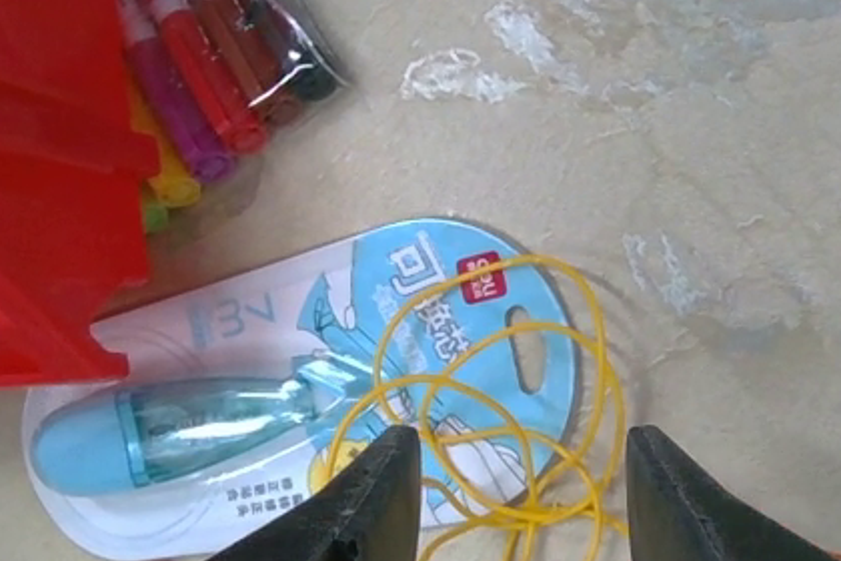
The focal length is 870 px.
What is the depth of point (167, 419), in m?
0.23
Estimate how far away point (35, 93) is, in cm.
18.5
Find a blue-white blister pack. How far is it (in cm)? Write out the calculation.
Pixel: (175, 457)
Edge pixels: (24, 435), (569, 342)
Span in the image = √((569 - 24)² + (435 - 342)²) = 553 px
Physical span ≈ 15.3 cm
Depth = focal length · physical span / span in the image = 870 · 15.3 / 553 = 24.1 cm
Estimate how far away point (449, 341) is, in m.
0.23
